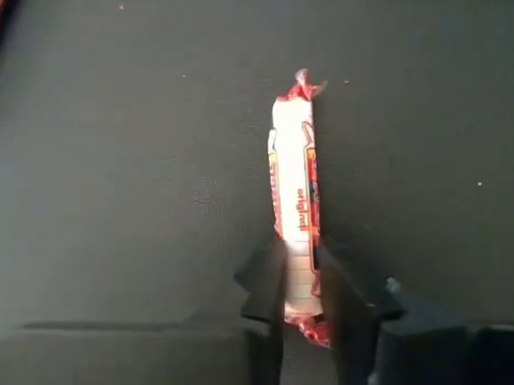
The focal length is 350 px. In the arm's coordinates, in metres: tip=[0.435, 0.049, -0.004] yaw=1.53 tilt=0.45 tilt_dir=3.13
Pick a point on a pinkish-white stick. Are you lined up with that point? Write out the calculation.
Pinkish-white stick: pixel (295, 218)
Where the gripper would land: (303, 256)
Gap right in the image ≈ -0.002 m
Gap up in the image ≈ 0.012 m
Image right, in the arm's axes = (cos(yaw), sin(yaw)) = (cos(1.53), sin(1.53)) = (0.041, 0.999)
Image up, in the arm's axes = (-sin(yaw), cos(yaw)) = (-0.999, 0.041)
Move = gap right * image right + gap up * image up = -0.002 * (0.041, 0.999) + 0.012 * (-0.999, 0.041) = (-0.012, -0.002) m
New position = tip + move = (0.435, 0.049) + (-0.012, -0.002) = (0.423, 0.047) m
Length of the move = sqrt((-0.012)^2 + (-0.002)^2) = 0.012 m
Lined up (within 0.02 m)? 0.012 < 0.02, so yes
